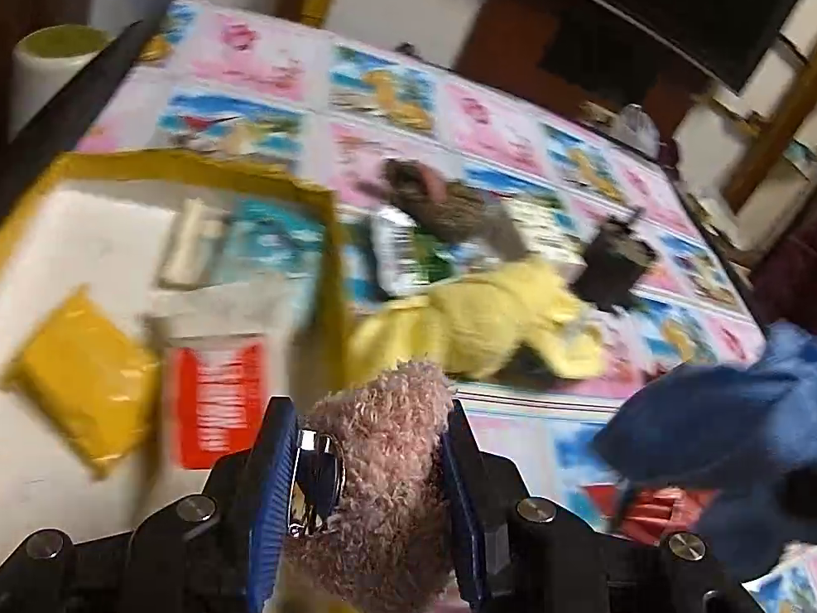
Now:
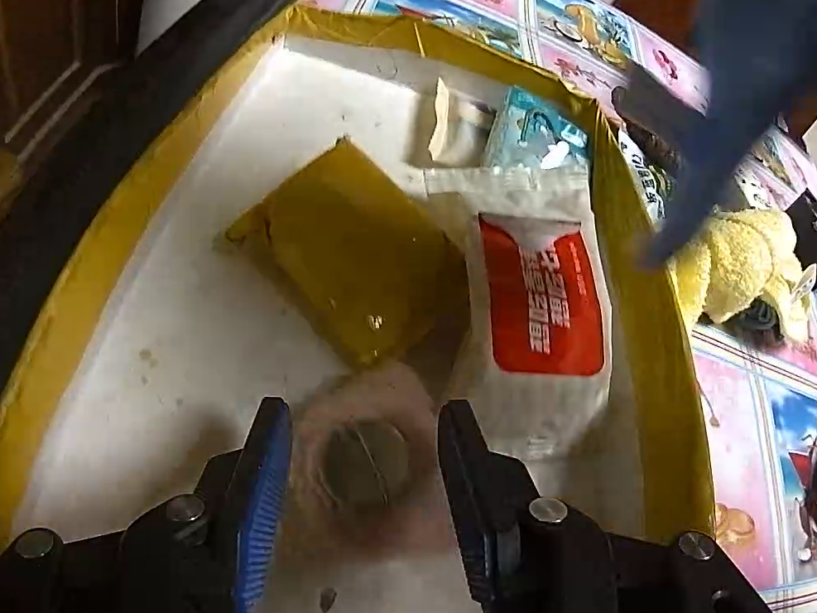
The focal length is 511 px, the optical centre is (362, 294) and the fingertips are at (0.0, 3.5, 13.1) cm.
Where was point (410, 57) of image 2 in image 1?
[163, 184]
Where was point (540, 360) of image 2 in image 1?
[213, 457]
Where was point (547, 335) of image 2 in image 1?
[224, 437]
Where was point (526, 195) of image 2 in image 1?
[235, 309]
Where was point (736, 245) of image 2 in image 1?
[471, 308]
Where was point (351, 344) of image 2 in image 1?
[91, 453]
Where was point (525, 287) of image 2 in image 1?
[202, 400]
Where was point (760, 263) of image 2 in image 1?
[503, 319]
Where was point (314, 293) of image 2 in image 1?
[63, 417]
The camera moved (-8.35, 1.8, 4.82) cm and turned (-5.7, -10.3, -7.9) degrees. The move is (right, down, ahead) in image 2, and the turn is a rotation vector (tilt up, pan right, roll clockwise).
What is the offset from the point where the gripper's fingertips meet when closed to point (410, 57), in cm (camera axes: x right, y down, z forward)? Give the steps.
Match in image 1: (163, 184)
Lens distortion: too large to triangulate
Depth by eye ≈ 25.6 cm
Right of the camera ≈ 2.6 cm
Down from the camera ≈ -12.9 cm
From the fingertips = (right, down, depth) - fingertips = (2.6, -12.9, 25.6) - (0.0, 3.5, 13.1) = (2.6, -16.4, 12.5) cm
Between the fingers? no
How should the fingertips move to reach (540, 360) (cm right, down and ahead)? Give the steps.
Match in image 1: (213, 457)
Lens distortion: too large to triangulate
Depth by eye ≈ 14.6 cm
Right of the camera ≈ 5.3 cm
Down from the camera ≈ 2.0 cm
From the fingertips = (right, down, depth) - fingertips = (5.3, 2.0, 14.6) - (0.0, 3.5, 13.1) = (5.3, -1.5, 1.5) cm
Between the fingers? no
